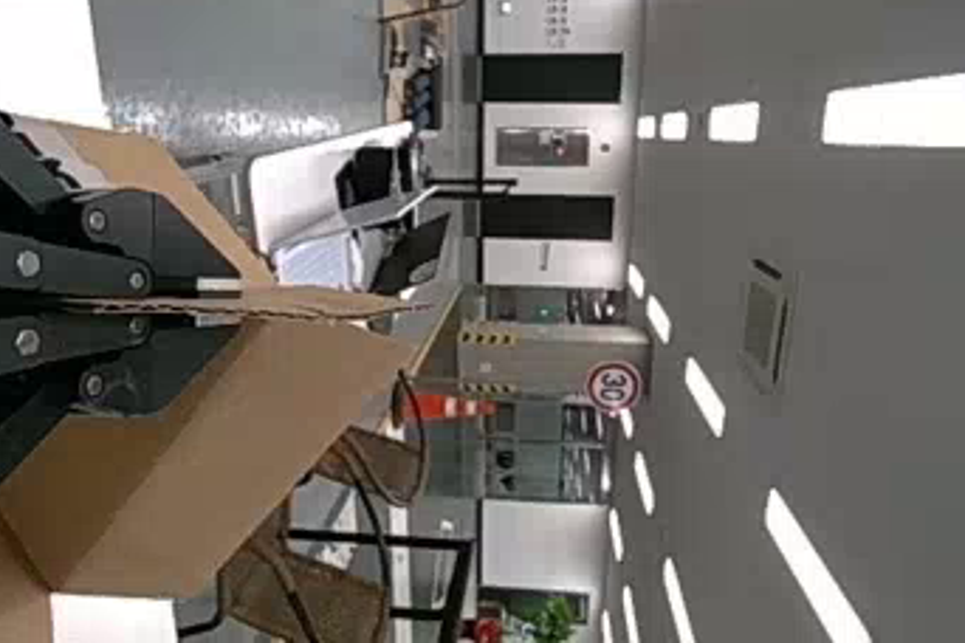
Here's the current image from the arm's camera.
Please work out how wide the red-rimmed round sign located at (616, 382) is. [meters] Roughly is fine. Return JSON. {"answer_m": 0.46}
